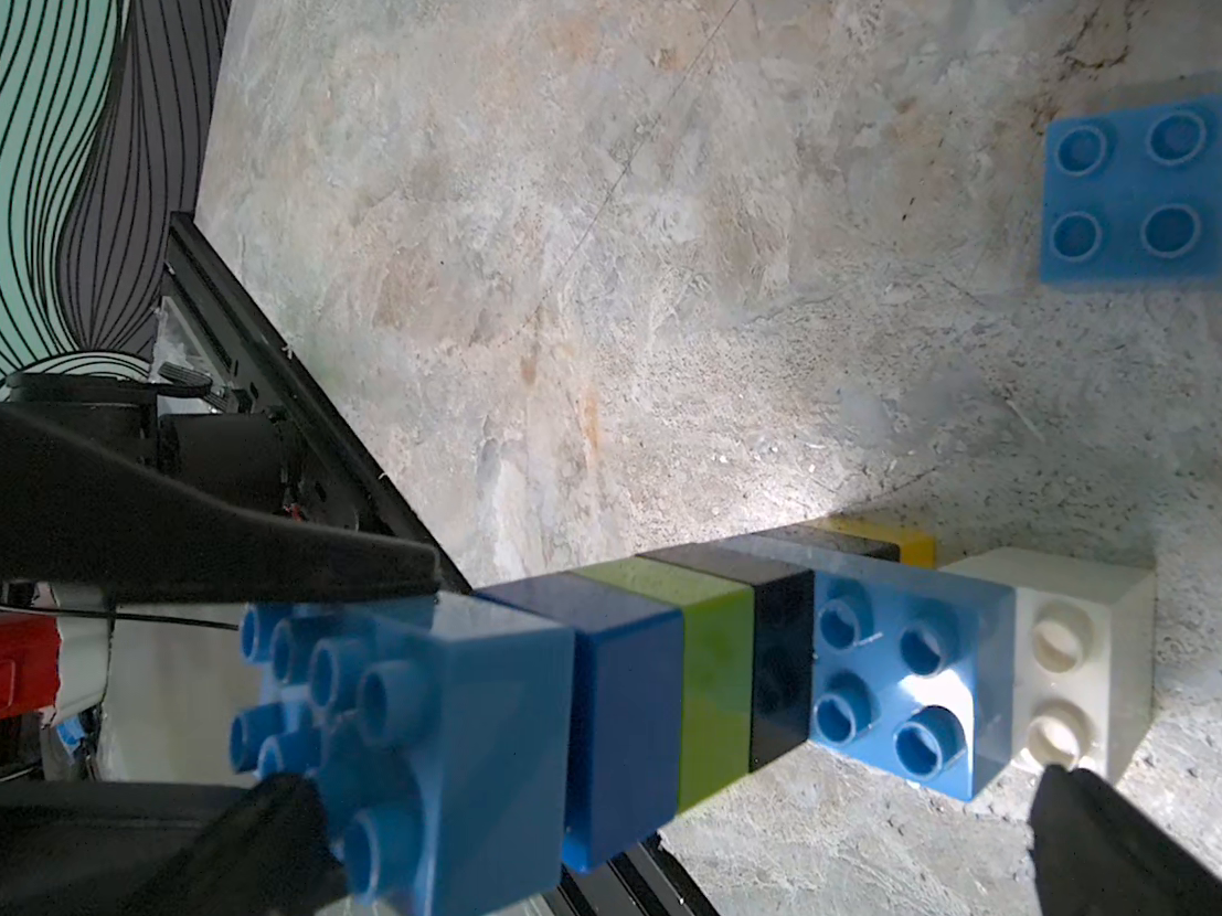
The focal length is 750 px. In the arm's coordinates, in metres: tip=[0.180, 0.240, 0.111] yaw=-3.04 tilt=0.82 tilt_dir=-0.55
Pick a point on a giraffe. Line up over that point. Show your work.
Giraffe: at (745, 671)
Where the gripper would land: (861, 684)
Gap right in the picture: about -0.011 m
Gap up in the picture: about 0.006 m
Picture right, in the arm's axes = (cos(yaw), sin(yaw)) = (cos(-3.04), sin(-3.04)) = (-0.995, -0.101)
Picture up, in the arm's axes = (-sin(yaw), cos(yaw)) = (0.101, -0.995)
Move = gap right * picture right + gap up * picture up = -0.011 * (-0.995, -0.101) + 0.006 * (0.101, -0.995) = (0.012, -0.005) m
Goal = tip + move = (0.180, 0.240) + (0.012, -0.005) = (0.192, 0.235) m
Distance to move = sqrt(0.012^2 + (-0.005)^2) = 0.013 m
Already lined up (within 0.02 m)? 0.013 < 0.02, so yes
